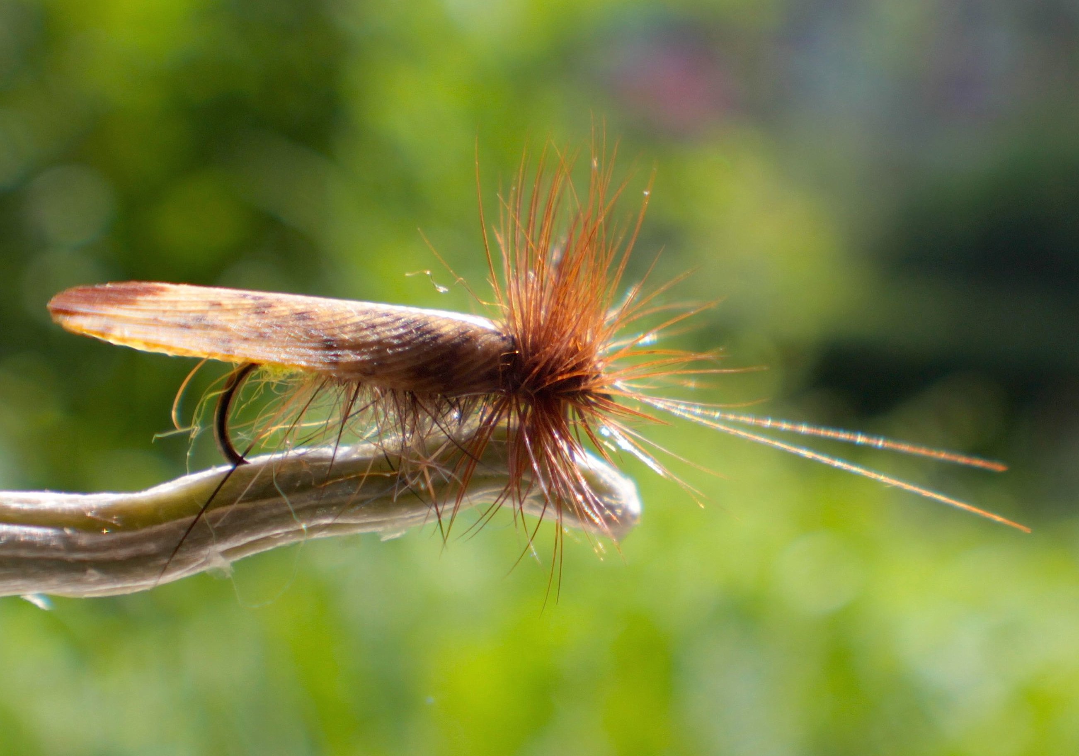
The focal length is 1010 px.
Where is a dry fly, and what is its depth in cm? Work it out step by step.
Pixel: (471, 362)
Edge pixels: (49, 309), (1000, 467)
Apparent size = √((1000 - 49)² + (467 - 309)²) = 964 px
Physical size ≈ 3.9 cm
Distance = focal length · physical size / apparent size = 1010 · 3.9 / 964 = 4.1 cm
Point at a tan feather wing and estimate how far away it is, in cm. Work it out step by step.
Pixel: (294, 333)
Edge pixels: (49, 304), (502, 358)
Apparent size = √((502 - 49)² + (358 - 304)²) = 456 px
Physical size ≈ 1.6 cm
Distance = focal length · physical size / apparent size = 1010 · 1.6 / 456 = 3.5 cm
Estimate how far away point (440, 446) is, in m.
0.040
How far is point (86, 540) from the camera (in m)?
0.035
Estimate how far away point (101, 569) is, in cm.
3.5
